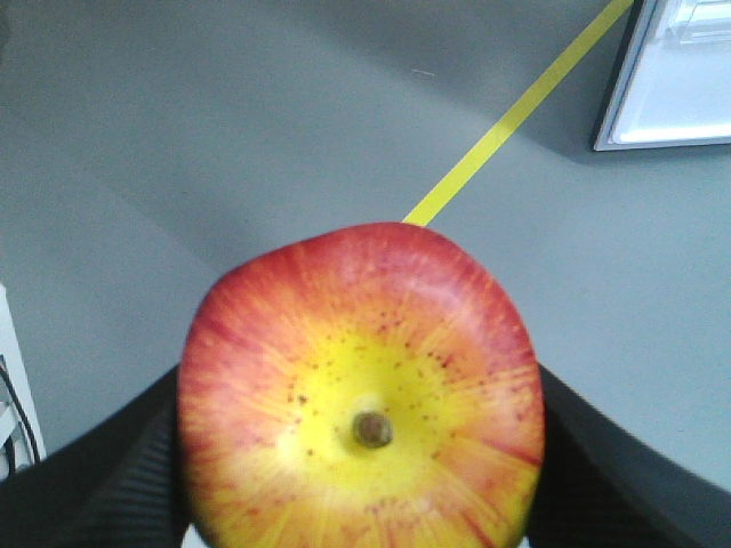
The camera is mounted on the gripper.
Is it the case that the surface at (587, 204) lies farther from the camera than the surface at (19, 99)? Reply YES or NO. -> NO.
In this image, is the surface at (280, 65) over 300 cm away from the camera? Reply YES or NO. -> NO.
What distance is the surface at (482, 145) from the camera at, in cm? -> It's about 145 cm away.
